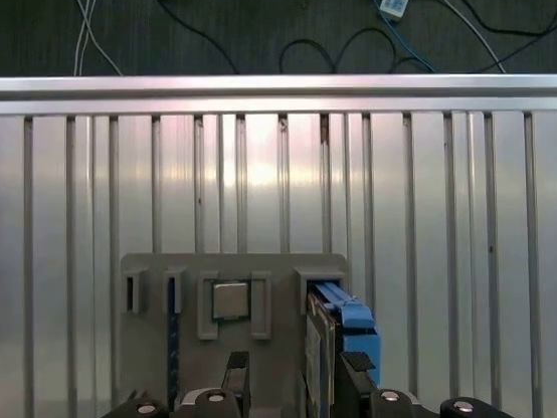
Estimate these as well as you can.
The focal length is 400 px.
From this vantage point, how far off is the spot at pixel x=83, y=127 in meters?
0.372 m
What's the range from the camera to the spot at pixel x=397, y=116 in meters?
0.387 m
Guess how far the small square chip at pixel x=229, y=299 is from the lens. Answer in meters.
0.354 m
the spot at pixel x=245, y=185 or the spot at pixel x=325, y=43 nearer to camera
The spot at pixel x=245, y=185
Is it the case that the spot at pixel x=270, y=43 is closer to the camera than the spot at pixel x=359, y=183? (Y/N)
N
